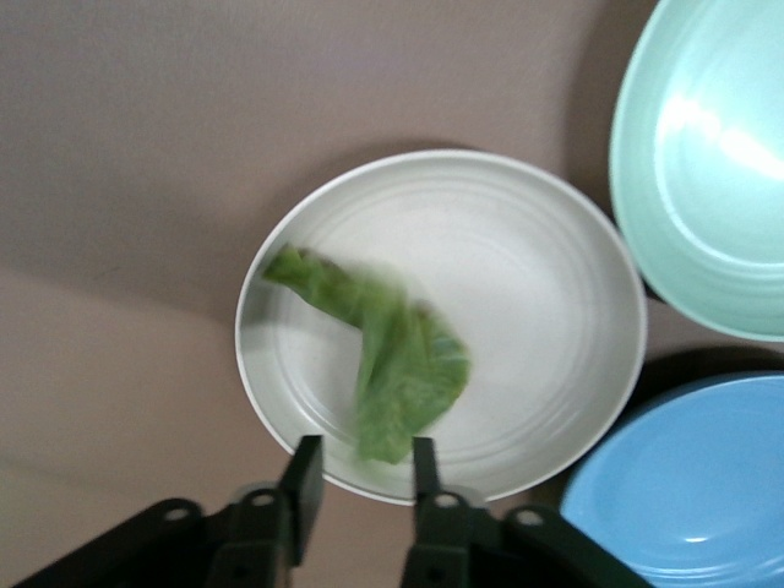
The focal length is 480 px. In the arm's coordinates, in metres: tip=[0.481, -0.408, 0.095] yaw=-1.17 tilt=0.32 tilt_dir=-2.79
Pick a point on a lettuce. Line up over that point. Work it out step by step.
Lettuce: at (390, 368)
Spot straight below the gripper: (376, 368)
Offset right in the image: about 0.007 m
Offset up in the image: about 0.001 m
Image right, in the arm's axes = (cos(yaw), sin(yaw)) = (cos(-1.17), sin(-1.17)) = (0.390, -0.921)
Image up, in the arm's axes = (-sin(yaw), cos(yaw)) = (0.921, 0.390)
Move = offset right * image right + offset up * image up = 0.007 * (0.390, -0.921) + 0.001 * (0.921, 0.390) = (0.004, -0.006) m
Goal = tip + move = (0.481, -0.408) + (0.004, -0.006) = (0.485, -0.414) m
Distance to move = sqrt(0.004^2 + (-0.006)^2) = 0.007 m
Lined up before moving (within 0.02 m)? 0.007 < 0.02, so yes
